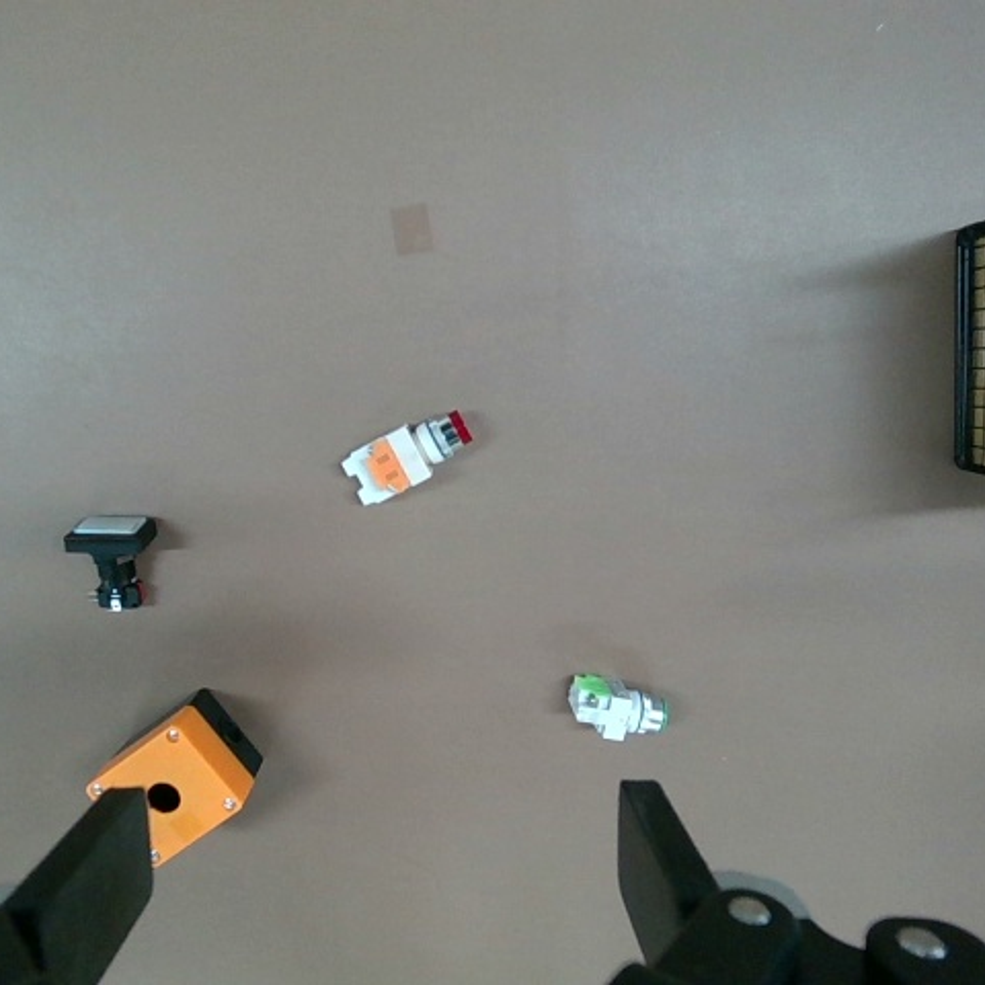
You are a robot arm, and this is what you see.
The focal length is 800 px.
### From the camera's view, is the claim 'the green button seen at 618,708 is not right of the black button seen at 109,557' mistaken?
yes

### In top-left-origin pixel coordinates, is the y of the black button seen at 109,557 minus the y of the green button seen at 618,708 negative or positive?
negative

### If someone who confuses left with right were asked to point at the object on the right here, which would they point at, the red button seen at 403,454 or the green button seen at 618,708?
the red button

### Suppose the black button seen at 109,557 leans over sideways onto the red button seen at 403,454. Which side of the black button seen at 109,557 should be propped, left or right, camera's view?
right

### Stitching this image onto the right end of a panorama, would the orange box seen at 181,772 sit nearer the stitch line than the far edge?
yes

